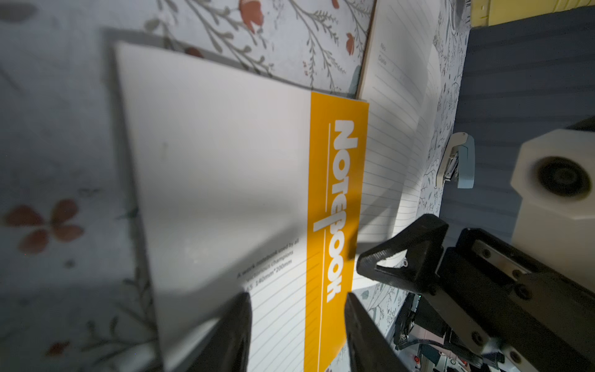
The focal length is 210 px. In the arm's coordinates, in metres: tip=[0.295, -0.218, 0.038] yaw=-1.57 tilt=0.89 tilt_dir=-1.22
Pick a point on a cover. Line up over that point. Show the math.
Cover: at (225, 161)
Going straight down, the gripper lands at: (268, 284)
Gap right in the image ≈ -0.020 m
Gap up in the image ≈ 0.061 m
Image right, in the arm's axes = (cos(yaw), sin(yaw)) = (cos(-1.57), sin(-1.57)) = (0.001, -1.000)
Image up, in the arm's axes = (-sin(yaw), cos(yaw)) = (1.000, 0.001)
Move = gap right × image right + gap up × image up = -0.020 × (0.001, -1.000) + 0.061 × (1.000, 0.001) = (0.061, 0.020) m
Target = tip + move = (0.295, -0.218) + (0.061, 0.020) = (0.356, -0.198) m
Distance to move = √(0.061² + 0.020²) = 0.064 m
Already lined up (within 0.02 m)? 0.064 ≥ 0.02, so no
